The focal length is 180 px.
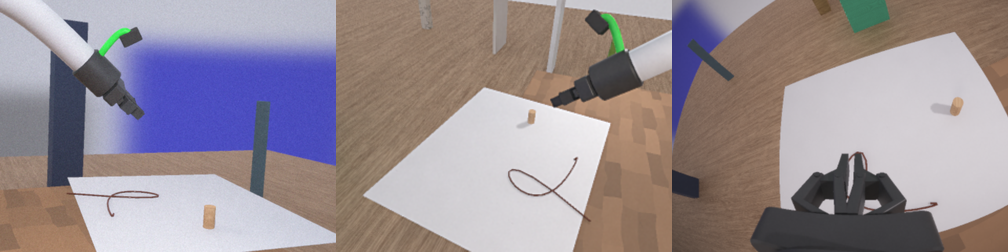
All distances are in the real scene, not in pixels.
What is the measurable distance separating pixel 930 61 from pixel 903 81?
0.301ft

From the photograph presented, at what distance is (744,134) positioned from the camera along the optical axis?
167.1 centimetres

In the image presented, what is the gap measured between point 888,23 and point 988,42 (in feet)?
3.136

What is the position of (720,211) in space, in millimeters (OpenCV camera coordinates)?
(-1287, 942, 1449)

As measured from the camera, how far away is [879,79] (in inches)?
15.91

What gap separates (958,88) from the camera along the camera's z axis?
312mm

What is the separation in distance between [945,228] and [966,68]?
0.347 metres

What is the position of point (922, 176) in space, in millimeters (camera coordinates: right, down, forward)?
(148, 97, 289)

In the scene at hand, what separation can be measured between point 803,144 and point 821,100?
12.0 cm

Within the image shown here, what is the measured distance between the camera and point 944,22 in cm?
118.8

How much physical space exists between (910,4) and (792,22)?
1.709m

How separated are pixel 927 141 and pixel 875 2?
150.3 centimetres

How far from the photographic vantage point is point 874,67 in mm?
425

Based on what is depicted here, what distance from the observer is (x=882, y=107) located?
37.4 centimetres

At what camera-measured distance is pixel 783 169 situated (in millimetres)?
422

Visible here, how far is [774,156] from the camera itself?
1381 mm

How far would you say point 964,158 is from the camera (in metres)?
0.264

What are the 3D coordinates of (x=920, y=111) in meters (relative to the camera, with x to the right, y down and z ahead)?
(0.165, -0.027, 0.334)
